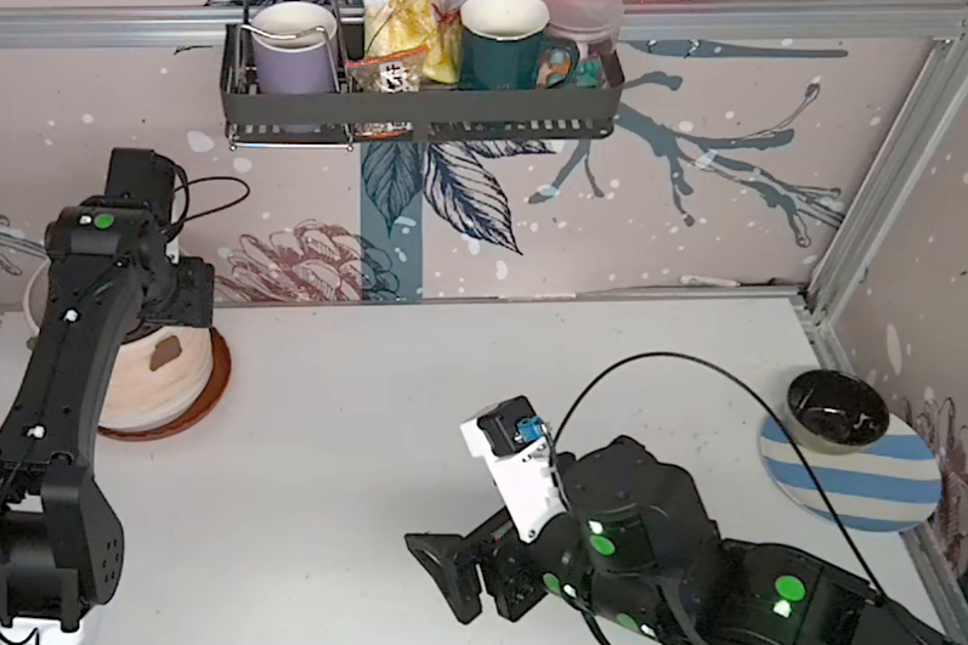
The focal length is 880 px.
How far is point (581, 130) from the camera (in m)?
0.909
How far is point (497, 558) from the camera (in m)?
0.591
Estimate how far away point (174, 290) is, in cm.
84.8
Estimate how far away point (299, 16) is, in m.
0.859
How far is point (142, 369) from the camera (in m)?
0.989
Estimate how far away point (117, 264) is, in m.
0.676
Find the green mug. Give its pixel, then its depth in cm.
(504, 34), 80.7 cm
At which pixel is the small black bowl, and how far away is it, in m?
(831, 411), 1.078 m
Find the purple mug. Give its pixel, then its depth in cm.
(294, 43), 81.0 cm
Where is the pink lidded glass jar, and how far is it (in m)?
(584, 12), 0.862 m
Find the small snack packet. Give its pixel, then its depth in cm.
(385, 74), 86.0 cm
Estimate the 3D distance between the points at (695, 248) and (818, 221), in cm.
16.6
